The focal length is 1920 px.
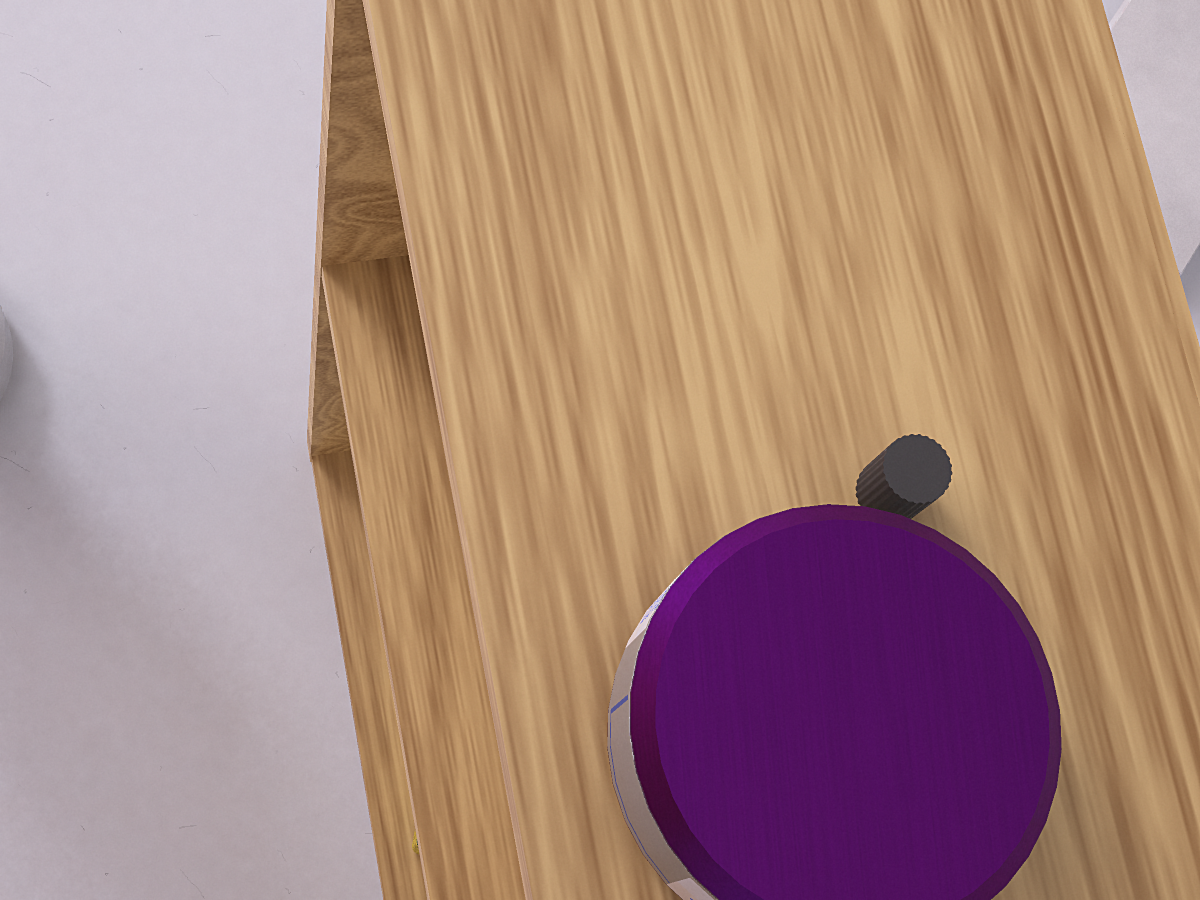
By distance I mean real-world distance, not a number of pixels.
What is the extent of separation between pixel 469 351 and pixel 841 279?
0.278 feet

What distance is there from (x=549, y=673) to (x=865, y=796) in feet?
0.232

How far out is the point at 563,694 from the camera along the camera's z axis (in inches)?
15.40

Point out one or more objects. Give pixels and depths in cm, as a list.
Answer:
- can [835,717]: 36.3 cm

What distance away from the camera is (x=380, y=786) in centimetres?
87.4

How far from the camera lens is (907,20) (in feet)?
1.464

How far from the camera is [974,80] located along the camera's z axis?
17.51 inches

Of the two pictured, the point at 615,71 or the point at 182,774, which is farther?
the point at 182,774

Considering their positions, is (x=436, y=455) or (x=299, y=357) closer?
(x=436, y=455)

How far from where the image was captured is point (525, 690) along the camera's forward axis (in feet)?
1.280

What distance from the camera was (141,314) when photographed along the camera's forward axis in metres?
0.927

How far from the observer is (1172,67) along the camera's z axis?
3.343ft

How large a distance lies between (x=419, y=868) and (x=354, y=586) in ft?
0.435

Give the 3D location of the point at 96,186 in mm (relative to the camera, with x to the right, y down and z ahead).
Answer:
(-246, -129, 941)

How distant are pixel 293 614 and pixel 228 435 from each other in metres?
0.092

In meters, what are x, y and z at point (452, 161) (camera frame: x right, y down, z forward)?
(-0.032, -0.063, 0.419)

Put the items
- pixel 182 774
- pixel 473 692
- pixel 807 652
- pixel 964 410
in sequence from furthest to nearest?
pixel 182 774 → pixel 473 692 → pixel 964 410 → pixel 807 652

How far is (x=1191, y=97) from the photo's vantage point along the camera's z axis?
1016mm
